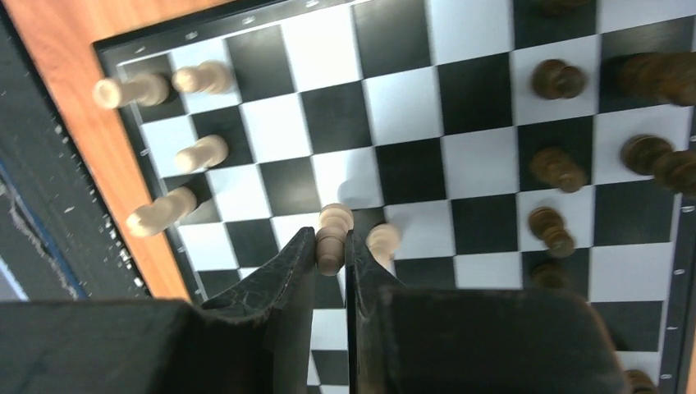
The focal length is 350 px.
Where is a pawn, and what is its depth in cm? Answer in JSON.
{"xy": [153, 217], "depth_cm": 17.5}
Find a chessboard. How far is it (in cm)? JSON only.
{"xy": [380, 115], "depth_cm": 16.6}
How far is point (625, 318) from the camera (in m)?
0.176
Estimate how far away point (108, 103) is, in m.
0.160
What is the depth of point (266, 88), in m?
0.173
